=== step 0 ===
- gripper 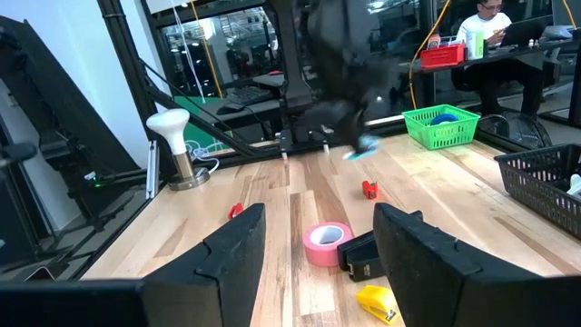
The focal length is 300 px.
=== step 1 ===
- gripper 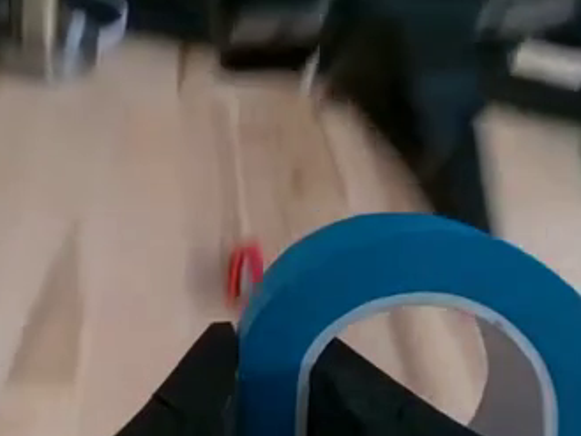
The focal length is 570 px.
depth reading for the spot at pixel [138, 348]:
28.8 cm
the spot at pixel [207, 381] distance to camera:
7.8 cm
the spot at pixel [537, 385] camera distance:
9.7 cm
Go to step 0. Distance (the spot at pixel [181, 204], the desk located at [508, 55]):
257.7 cm
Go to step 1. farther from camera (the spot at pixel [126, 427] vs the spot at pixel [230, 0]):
The spot at pixel [230, 0]
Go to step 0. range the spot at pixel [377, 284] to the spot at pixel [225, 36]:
276.3 cm
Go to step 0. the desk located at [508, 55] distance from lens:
218.4 cm
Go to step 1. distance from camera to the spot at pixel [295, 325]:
8.9 cm
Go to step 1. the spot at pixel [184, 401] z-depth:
7.1 cm
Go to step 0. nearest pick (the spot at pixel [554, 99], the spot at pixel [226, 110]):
The spot at pixel [226, 110]
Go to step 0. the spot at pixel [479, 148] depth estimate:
58.4 cm
